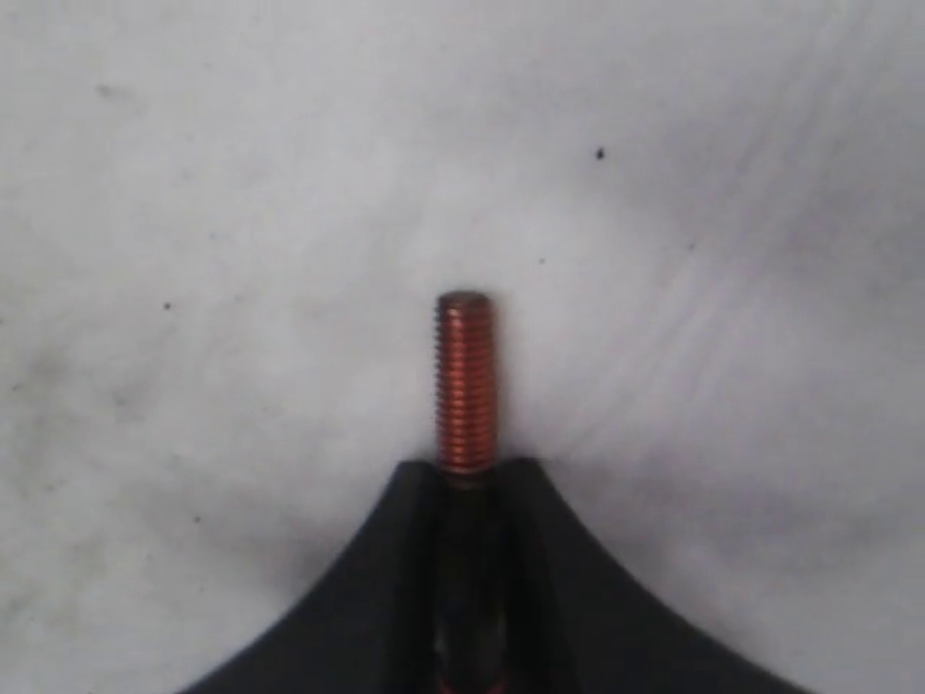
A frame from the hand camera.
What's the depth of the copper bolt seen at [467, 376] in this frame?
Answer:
0.107 meters
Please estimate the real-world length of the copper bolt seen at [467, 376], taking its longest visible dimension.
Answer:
0.028 meters
